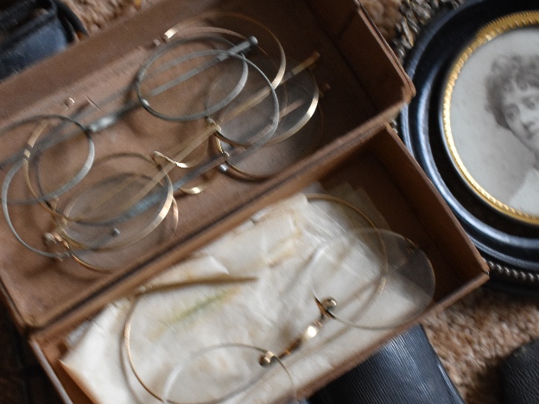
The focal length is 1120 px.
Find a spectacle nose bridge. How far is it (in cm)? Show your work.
Position in the image: (297, 341)
Endpoints: (261, 365), (332, 315)
Span in the image = √((332 - 261)² + (365 - 315)²) = 87 px
Physical span ≈ 2.9 cm
Depth = focal length × physical span / span in the image = 1120 × 2.9 / 87 = 37.3 cm
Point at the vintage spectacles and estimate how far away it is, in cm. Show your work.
Position in the image: (149, 184)
Endpoints: (4, 217), (315, 59)
Span in the image = √((315 - 4)² + (217 - 59)²) = 349 px
Physical span ≈ 11.7 cm
Depth = focal length × physical span / span in the image = 1120 × 11.7 / 349 = 37.5 cm
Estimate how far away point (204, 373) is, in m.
0.365
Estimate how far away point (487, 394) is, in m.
0.412
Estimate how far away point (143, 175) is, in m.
0.374
